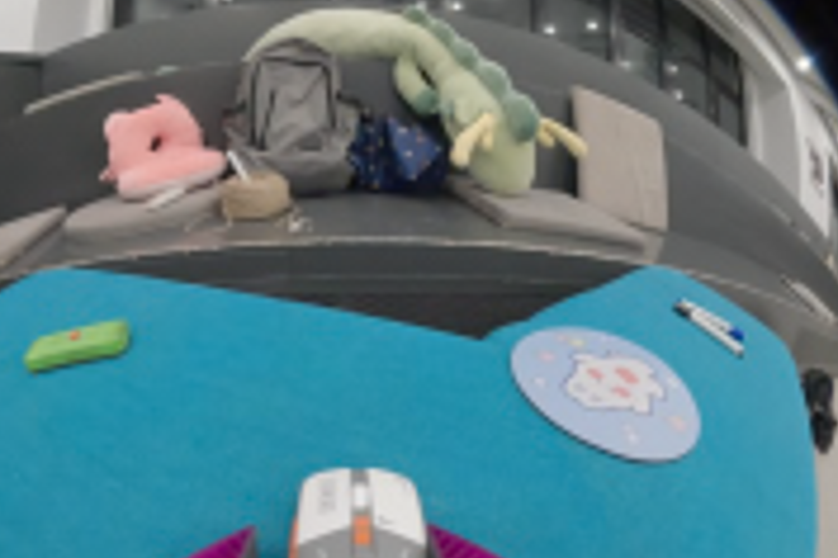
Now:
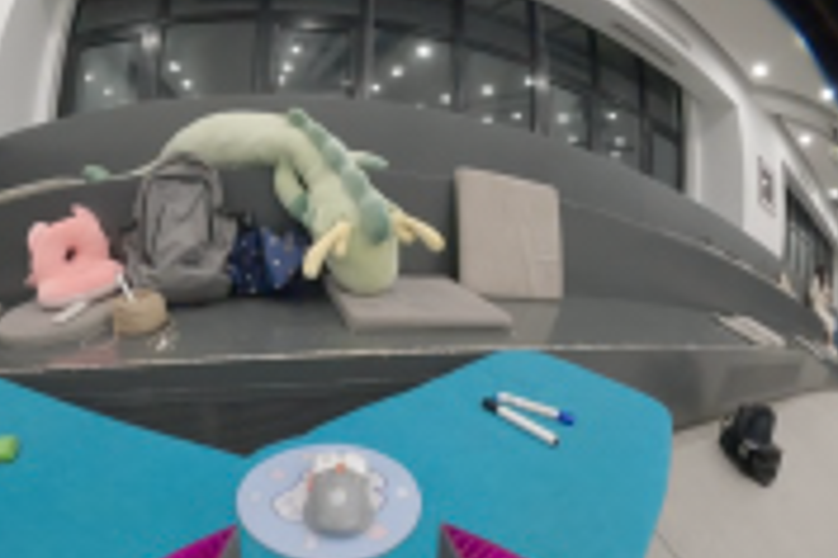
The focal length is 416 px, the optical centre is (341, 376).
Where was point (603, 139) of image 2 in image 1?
[671, 91]
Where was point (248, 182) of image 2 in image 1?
[364, 74]
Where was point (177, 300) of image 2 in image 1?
[294, 188]
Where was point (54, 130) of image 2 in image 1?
[114, 39]
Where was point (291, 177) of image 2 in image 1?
[414, 72]
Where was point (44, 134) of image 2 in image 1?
[104, 44]
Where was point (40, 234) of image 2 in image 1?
[118, 122]
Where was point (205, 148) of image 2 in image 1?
[315, 38]
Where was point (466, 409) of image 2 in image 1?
[663, 311]
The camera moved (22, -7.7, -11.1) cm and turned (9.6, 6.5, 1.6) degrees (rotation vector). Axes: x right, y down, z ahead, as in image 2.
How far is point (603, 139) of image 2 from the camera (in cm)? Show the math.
In image 1: (671, 91)
Lens distortion: too large to triangulate
Depth ≈ 273.5 cm
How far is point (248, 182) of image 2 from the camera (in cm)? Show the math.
In image 1: (364, 74)
Lens distortion: too large to triangulate
Depth ≈ 117.0 cm
